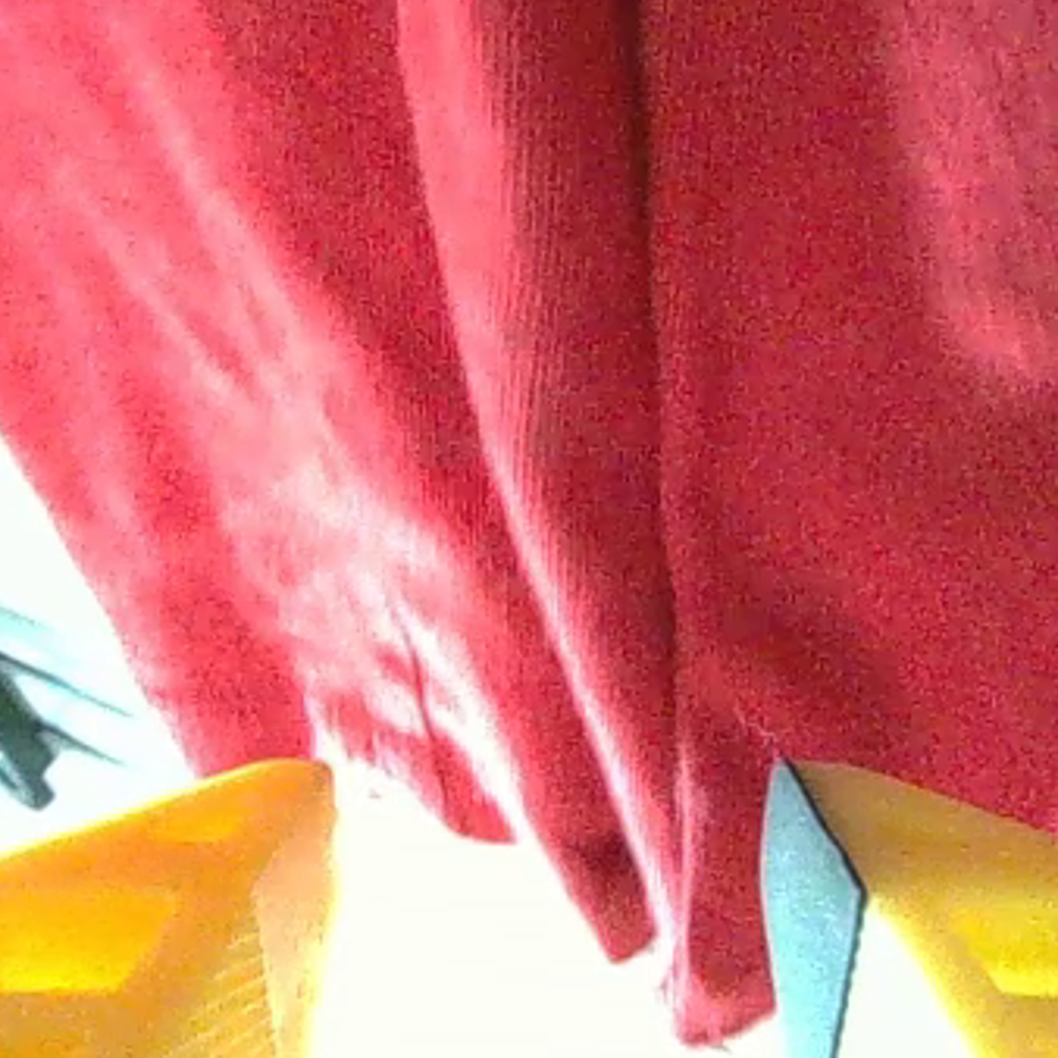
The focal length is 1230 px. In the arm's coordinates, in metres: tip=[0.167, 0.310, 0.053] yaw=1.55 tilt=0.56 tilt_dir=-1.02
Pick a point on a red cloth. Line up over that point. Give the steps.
Red cloth: at (655, 208)
Where the gripper would land: (766, 452)
Error right in the image ~ -0.014 m
Error up in the image ~ 0.024 m
Image right, in the arm's axes = (cos(yaw), sin(yaw)) = (cos(1.55), sin(1.55)) = (0.021, 1.000)
Image up, in the arm's axes = (-sin(yaw), cos(yaw)) = (-1.000, 0.021)
Move = error right * image right + error up * image up = -0.014 * (0.021, 1.000) + 0.024 * (-1.000, 0.021) = (-0.024, -0.013) m
New position = tip + move = (0.167, 0.310) + (-0.024, -0.013) = (0.143, 0.297) m
Length of the move = sqrt((-0.024)**2 + (-0.013)**2) = 0.027 m
Lined up already (within 0.02 m)? 0.027 >= 0.02, so no
